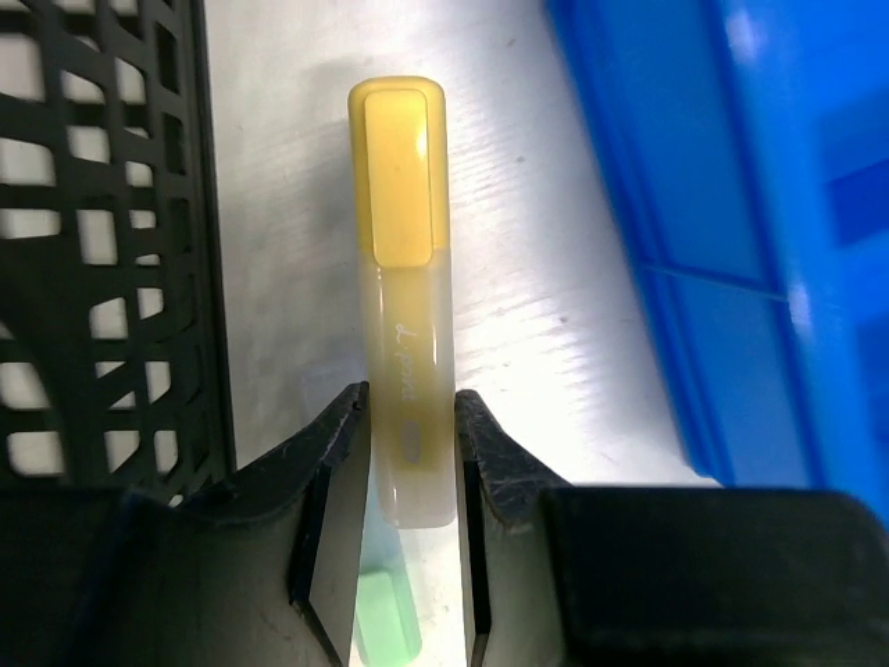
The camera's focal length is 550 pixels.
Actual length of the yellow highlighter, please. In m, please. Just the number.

0.114

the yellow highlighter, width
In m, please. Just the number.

0.022

